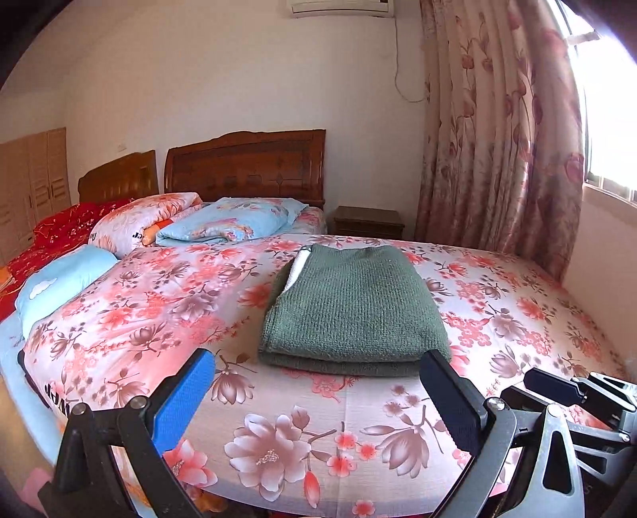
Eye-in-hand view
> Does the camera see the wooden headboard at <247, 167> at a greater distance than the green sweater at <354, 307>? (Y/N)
Y
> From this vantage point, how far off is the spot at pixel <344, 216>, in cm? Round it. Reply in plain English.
The range from the camera to the spot at pixel <344, 216> is 166 centimetres.
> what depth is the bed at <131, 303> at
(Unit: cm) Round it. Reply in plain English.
Looking through the camera, the bed at <131, 303> is about 37 centimetres away.
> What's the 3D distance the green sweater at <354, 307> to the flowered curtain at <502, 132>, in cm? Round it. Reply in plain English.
The real-world distance between the green sweater at <354, 307> and the flowered curtain at <502, 132> is approximately 84 centimetres.
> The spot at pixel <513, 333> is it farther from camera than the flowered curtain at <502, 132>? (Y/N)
N
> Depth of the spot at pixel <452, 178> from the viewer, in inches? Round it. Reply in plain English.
The spot at pixel <452, 178> sits 43 inches from the camera.
